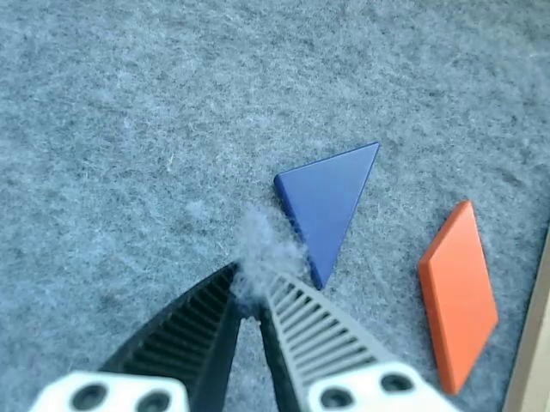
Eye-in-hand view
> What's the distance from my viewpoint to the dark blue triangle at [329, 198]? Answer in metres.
Roughly 0.146 m.
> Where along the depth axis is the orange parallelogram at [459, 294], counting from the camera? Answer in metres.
Around 0.144 m.
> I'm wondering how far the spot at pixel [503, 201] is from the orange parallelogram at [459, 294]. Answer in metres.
It's about 0.050 m.
